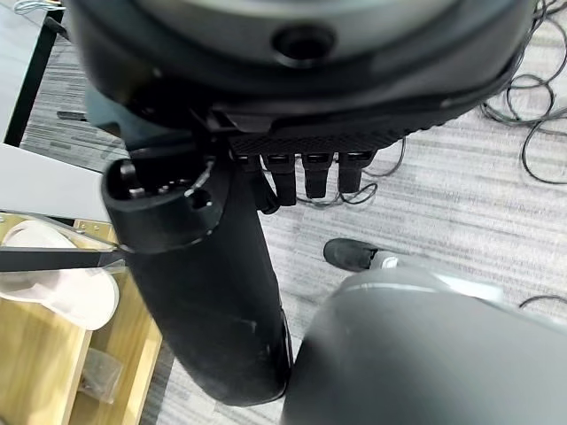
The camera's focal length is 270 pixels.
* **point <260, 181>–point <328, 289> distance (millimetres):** 534
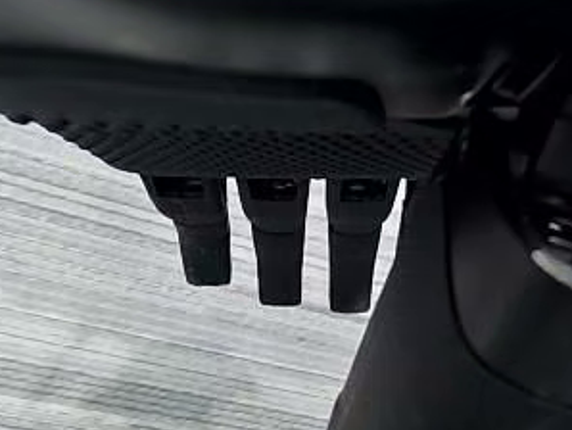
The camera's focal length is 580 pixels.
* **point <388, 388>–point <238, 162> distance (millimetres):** 43
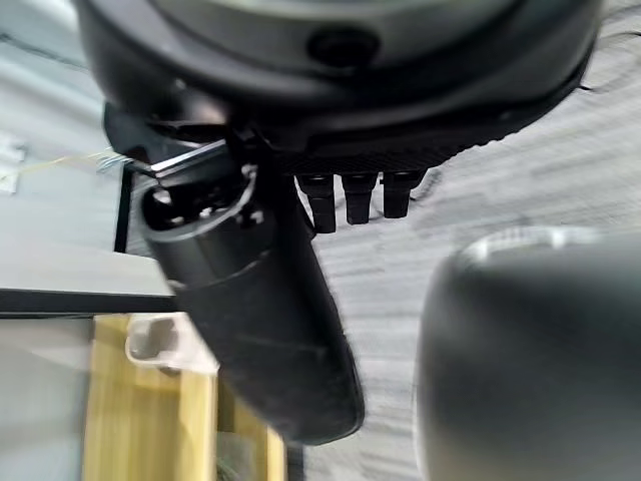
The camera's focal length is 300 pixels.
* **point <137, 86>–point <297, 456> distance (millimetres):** 870
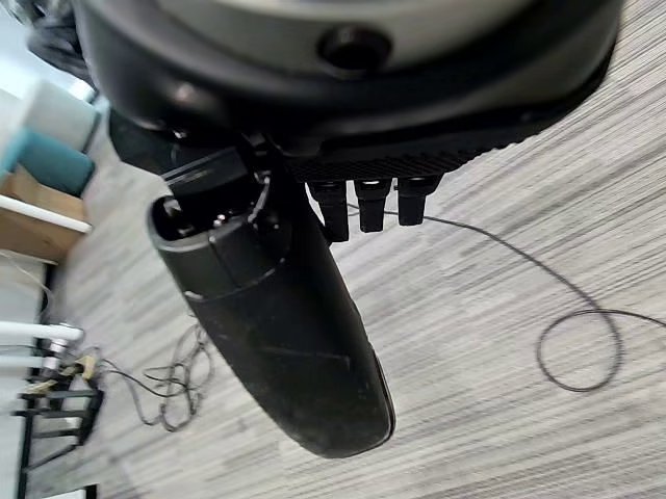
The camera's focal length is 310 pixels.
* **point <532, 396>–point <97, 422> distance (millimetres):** 1451
